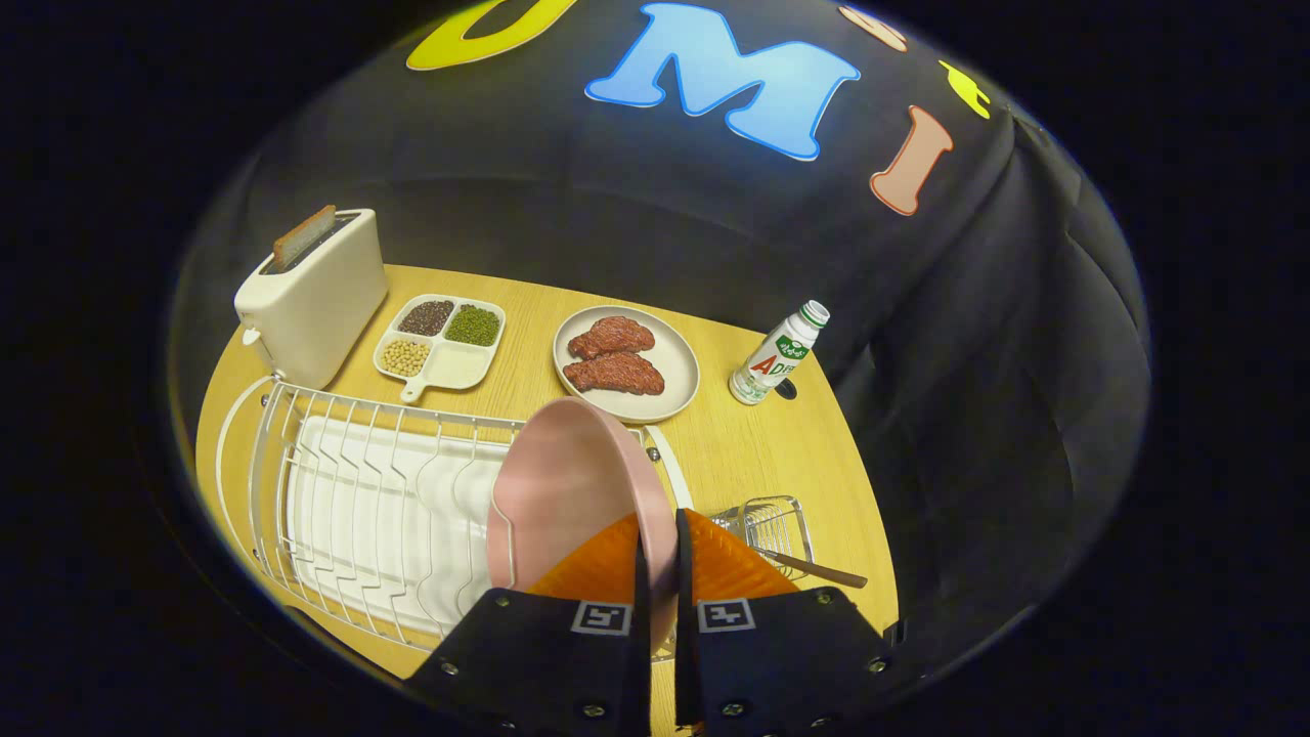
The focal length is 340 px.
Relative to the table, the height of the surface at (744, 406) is 0.000m.
